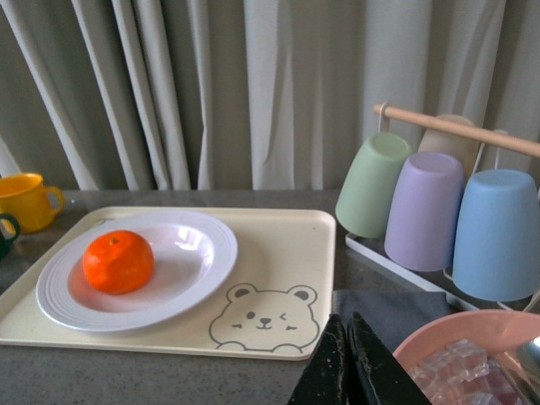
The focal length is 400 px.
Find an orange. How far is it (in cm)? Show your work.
Location: (119, 258)
Opposite edges: (110, 231), (125, 292)
Span in the image = sqrt((125 - 110)**2 + (292 - 231)**2) = 63 px
Actual span ~ 7.2 cm
Depth = focal length * actual span / span in the image = 400 * 7.2 / 63 = 45.7 cm
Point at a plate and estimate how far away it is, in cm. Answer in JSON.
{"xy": [195, 246], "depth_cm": 52.3}
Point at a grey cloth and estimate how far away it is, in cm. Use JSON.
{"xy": [394, 315], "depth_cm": 39.9}
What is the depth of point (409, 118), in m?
0.455
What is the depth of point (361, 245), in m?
0.512
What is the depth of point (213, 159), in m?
0.663
